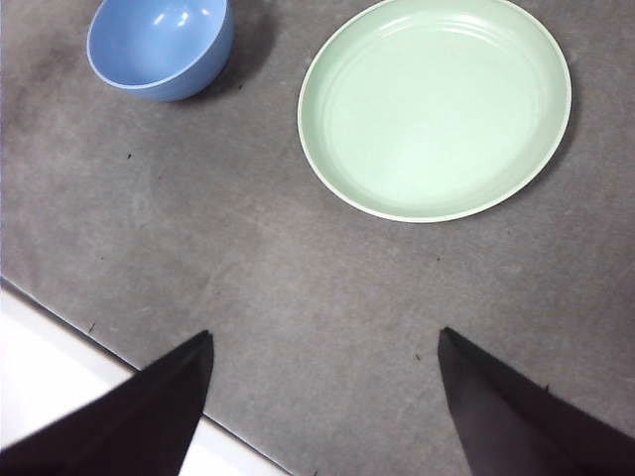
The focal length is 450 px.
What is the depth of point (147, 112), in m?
0.43
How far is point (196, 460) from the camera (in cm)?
32.4
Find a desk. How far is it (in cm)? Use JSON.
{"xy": [299, 278], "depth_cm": 34.7}
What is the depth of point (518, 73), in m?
0.35
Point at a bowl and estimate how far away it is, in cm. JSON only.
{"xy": [159, 44], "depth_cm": 44.1}
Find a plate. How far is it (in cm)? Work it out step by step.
Pixel: (435, 103)
Opposite edges: (298, 111), (570, 111)
Size in pixels = 570 − 298 = 272 px
Real size ≈ 19.9 cm
Depth = focal length × real size ÷ size in pixels = 450 × 19.9 ÷ 272 = 32.9 cm
